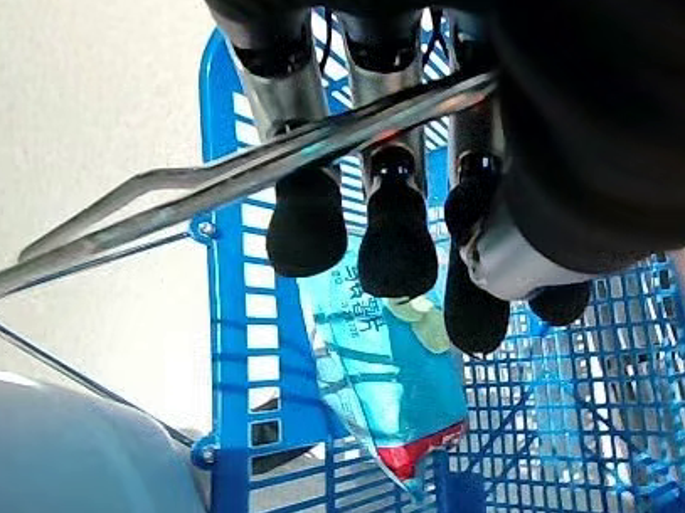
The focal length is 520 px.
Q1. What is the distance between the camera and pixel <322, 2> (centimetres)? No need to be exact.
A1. approximately 8 cm

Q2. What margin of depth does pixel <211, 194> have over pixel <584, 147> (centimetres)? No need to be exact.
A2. approximately 4 cm

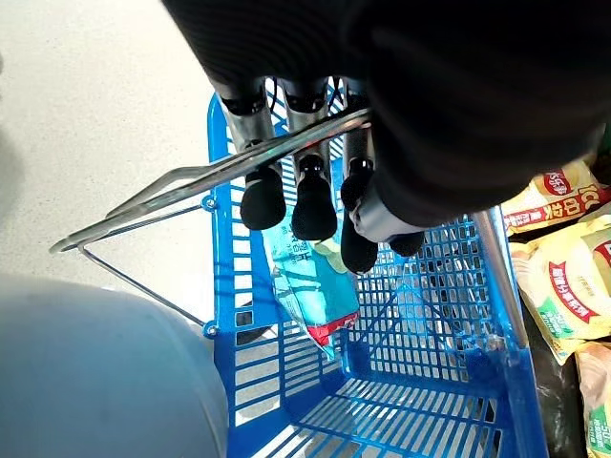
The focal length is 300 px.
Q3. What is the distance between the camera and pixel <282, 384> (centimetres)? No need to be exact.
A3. approximately 35 cm

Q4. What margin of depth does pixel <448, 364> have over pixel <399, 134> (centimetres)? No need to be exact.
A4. approximately 34 cm

